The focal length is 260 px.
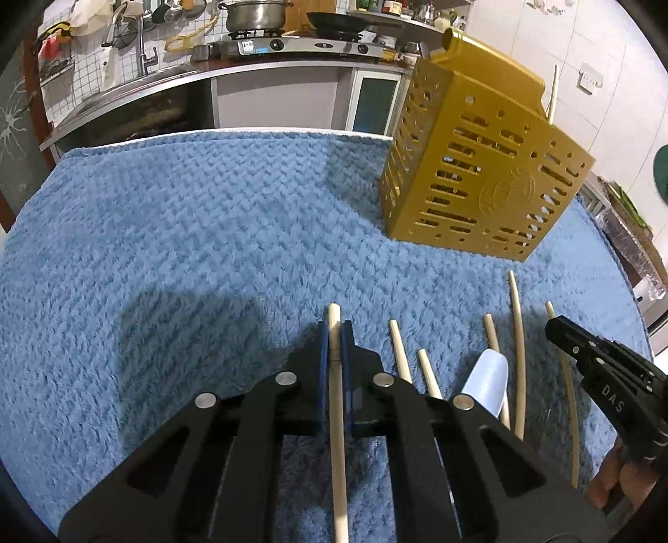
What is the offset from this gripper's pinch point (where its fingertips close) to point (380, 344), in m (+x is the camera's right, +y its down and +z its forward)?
(0.026, 0.009, 0.007)

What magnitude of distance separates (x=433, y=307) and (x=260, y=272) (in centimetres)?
11.3

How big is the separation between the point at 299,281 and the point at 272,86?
0.938 m

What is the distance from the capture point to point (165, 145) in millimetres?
240

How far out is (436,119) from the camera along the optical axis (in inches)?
4.59

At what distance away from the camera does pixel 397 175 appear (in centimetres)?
18.1

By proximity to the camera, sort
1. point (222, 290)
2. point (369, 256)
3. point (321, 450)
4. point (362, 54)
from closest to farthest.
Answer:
point (321, 450), point (222, 290), point (369, 256), point (362, 54)

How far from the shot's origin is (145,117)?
57.0 cm

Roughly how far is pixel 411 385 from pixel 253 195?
0.181 meters

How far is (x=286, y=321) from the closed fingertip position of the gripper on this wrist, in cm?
2.7

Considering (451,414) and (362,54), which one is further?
(362,54)

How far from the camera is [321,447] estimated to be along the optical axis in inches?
3.94

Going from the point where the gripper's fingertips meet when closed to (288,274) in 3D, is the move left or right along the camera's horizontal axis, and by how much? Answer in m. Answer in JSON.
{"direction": "left", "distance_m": 0.028}

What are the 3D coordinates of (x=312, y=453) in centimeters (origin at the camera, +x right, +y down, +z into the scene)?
(-1.0, 8.8, 9.8)

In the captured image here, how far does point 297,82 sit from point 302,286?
995 millimetres

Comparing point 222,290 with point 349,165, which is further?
point 349,165

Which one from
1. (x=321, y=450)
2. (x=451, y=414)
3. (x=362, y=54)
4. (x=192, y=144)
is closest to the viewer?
(x=451, y=414)

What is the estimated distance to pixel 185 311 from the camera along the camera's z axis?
131 mm

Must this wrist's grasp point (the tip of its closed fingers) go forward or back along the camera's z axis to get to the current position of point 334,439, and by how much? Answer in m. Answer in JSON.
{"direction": "back", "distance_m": 0.030}

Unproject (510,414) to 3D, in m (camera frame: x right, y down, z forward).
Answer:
(0.112, 0.094, 0.115)

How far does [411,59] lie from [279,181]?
1563 mm

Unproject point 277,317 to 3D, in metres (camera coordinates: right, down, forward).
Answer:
(-0.031, 0.028, 0.139)

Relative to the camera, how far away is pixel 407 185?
160 millimetres

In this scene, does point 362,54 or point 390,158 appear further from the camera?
point 362,54

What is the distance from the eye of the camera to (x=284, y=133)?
26.9 cm

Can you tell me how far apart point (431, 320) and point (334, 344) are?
6.9cm

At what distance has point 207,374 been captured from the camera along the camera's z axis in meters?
0.113
